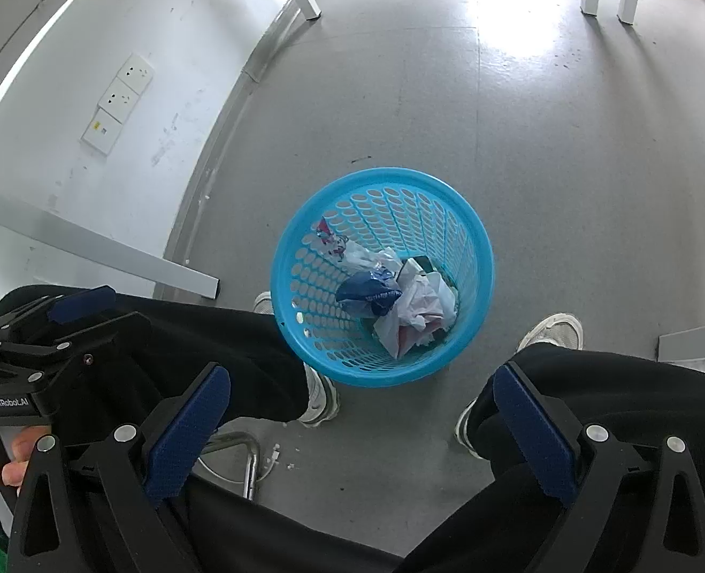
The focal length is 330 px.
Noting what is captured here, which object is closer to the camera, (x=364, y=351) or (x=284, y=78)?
(x=364, y=351)

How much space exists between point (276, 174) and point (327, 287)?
415 millimetres

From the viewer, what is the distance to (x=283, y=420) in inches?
19.24

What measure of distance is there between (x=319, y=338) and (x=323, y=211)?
17.1 cm

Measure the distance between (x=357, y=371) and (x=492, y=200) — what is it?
1.450ft

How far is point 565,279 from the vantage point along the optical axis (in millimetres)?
513

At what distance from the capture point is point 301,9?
886 mm

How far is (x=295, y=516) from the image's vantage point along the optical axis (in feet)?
1.855

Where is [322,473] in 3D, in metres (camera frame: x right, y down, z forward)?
(-0.061, 0.370, 0.574)

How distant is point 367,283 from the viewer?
0.502 m

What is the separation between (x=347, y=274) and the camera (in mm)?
566

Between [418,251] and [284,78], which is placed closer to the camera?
[418,251]

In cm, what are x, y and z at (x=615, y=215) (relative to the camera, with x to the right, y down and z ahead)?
(52.9, -13.9, 49.4)

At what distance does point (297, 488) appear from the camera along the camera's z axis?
1.905 feet

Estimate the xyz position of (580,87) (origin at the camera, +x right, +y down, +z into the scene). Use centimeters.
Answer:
(57.3, -49.9, 56.5)

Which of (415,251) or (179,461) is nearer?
(179,461)

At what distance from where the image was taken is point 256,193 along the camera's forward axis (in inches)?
31.02

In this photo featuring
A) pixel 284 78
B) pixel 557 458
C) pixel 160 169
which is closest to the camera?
pixel 557 458

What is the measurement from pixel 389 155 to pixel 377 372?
0.513 meters

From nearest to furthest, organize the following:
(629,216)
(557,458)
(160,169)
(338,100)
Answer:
(557,458) < (629,216) < (160,169) < (338,100)

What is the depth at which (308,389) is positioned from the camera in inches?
20.70

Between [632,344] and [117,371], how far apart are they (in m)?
0.754

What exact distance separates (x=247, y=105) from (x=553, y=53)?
942 millimetres
